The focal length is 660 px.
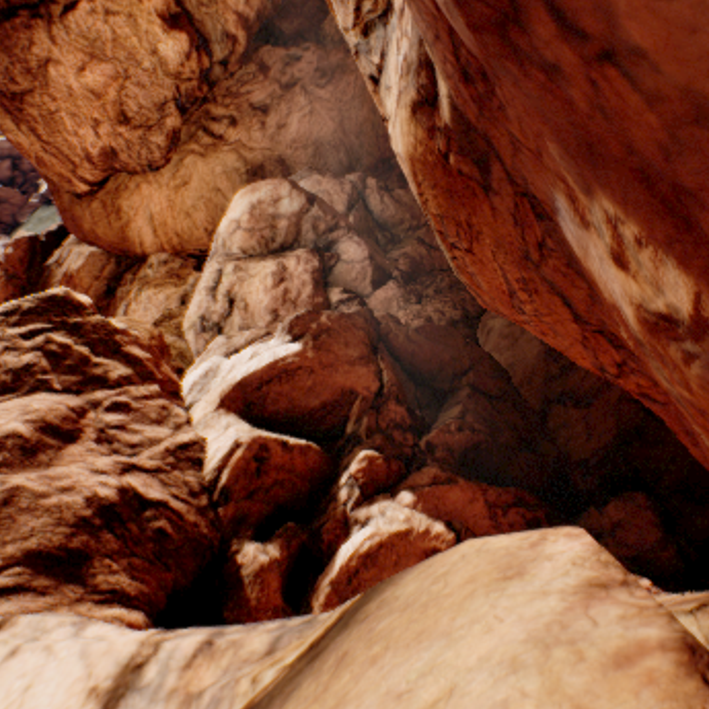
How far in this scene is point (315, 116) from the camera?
39031mm

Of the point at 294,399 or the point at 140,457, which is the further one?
the point at 294,399

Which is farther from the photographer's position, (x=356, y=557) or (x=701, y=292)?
(x=356, y=557)

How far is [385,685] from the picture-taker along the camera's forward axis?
2.98 metres

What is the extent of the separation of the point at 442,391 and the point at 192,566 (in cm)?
1037

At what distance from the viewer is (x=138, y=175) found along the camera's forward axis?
128 ft

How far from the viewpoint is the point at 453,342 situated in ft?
83.5

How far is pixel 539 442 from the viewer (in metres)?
24.4

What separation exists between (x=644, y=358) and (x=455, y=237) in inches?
188

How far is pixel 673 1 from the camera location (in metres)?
3.25

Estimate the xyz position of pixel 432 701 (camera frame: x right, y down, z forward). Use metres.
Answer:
(0.32, 1.33, 2.67)

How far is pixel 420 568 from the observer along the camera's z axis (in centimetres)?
423

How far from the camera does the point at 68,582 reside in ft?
53.5

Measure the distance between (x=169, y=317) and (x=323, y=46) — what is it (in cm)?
1882

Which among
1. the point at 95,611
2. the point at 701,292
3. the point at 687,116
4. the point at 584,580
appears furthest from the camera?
the point at 95,611

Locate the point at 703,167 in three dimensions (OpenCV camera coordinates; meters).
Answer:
(2.56, -1.37, 4.44)

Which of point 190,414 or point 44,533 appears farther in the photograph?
point 190,414

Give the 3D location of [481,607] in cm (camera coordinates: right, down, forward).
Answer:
(63, 119, 322)

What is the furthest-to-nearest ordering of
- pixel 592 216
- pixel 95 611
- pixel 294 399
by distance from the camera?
1. pixel 294 399
2. pixel 95 611
3. pixel 592 216

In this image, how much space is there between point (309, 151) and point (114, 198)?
38.7 ft

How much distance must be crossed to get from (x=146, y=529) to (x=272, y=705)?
608 inches

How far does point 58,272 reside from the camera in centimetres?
4838

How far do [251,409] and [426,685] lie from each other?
1909 centimetres
